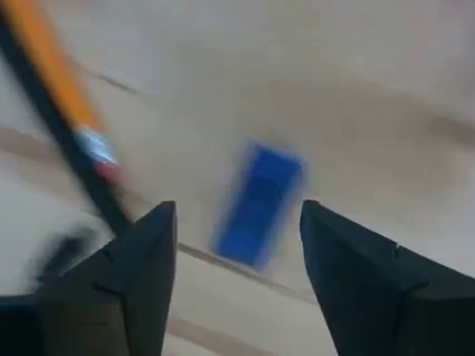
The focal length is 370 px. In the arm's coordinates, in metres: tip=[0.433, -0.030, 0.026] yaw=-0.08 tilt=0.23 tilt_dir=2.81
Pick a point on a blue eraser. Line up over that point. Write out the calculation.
Blue eraser: pixel (272, 176)
Where the gripper would land: (258, 185)
Gap right in the picture ≈ 0.005 m
Gap up in the picture ≈ 0.004 m
Picture right, in the arm's axes = (cos(yaw), sin(yaw)) = (cos(-0.08), sin(-0.08)) = (0.997, -0.080)
Picture up, in the arm's axes = (-sin(yaw), cos(yaw)) = (0.080, 0.997)
Move = gap right × picture right + gap up × picture up = 0.005 × (0.997, -0.080) + 0.004 × (0.080, 0.997) = (0.005, 0.004) m
New position = tip + move = (0.433, -0.030) + (0.005, 0.004) = (0.438, -0.026) m
Length of the move = √(0.005² + 0.004²) = 0.006 m
Lined up before the move (within 0.02 m)? 0.006 < 0.02, so yes
